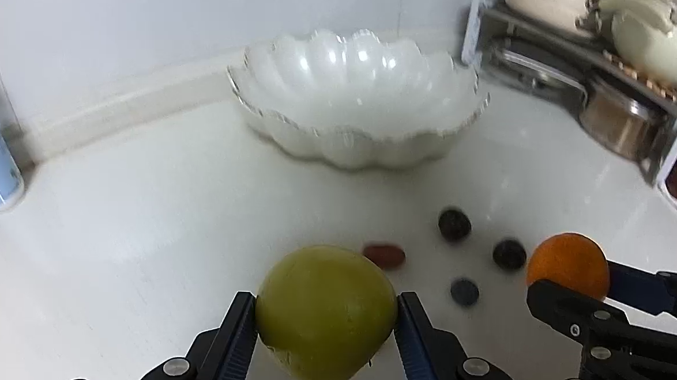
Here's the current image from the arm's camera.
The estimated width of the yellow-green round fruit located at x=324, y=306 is 0.043 metres.
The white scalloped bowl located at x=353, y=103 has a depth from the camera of 0.434 metres.
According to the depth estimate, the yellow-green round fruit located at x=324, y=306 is 0.100 metres from the camera.
